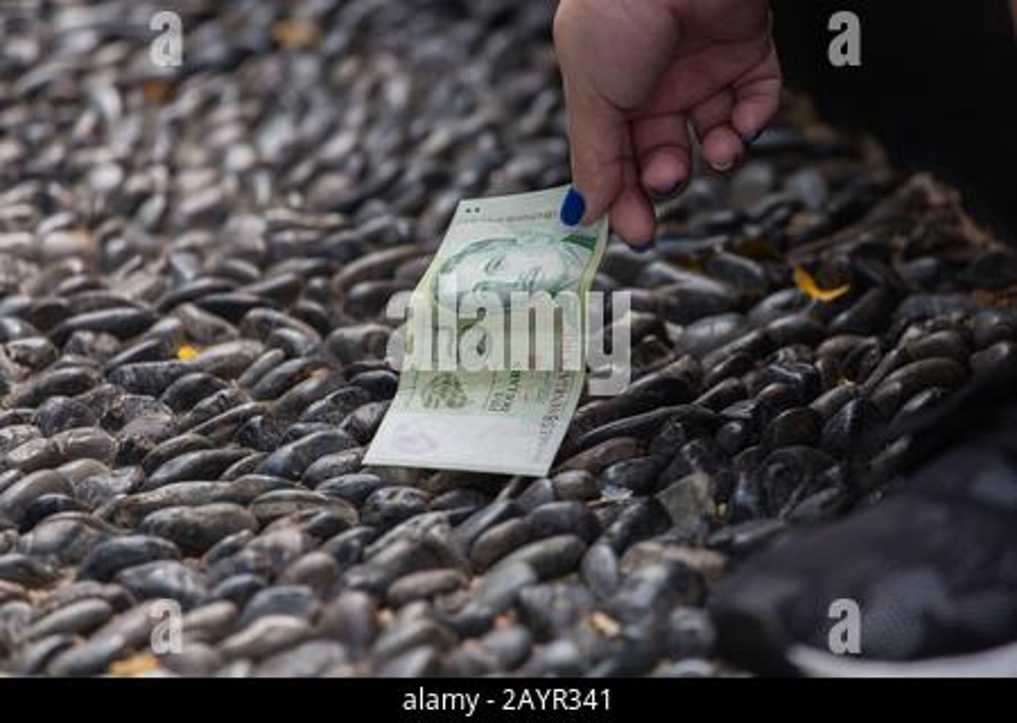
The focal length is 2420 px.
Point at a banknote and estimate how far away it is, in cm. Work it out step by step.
Position in the image: (493, 342)
Edges: (446, 468), (550, 190)
Apparent size = sqrt((550 - 446)**2 + (468 - 190)**2) = 297 px
Real size ~ 11.6 cm
Distance = focal length * real size / apparent size = 2420 * 11.6 / 297 = 94.5 cm
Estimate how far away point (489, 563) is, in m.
0.856
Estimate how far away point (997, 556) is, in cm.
80.4
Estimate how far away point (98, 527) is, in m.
0.891
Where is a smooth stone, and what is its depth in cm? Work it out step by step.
Position in the image: (197, 525)
Edges: (138, 529), (256, 520)
Apparent size = sqrt((256 - 138)**2 + (529 - 520)**2) = 118 px
Real size ~ 4.3 cm
Distance = focal length * real size / apparent size = 2420 * 4.3 / 118 = 88.2 cm
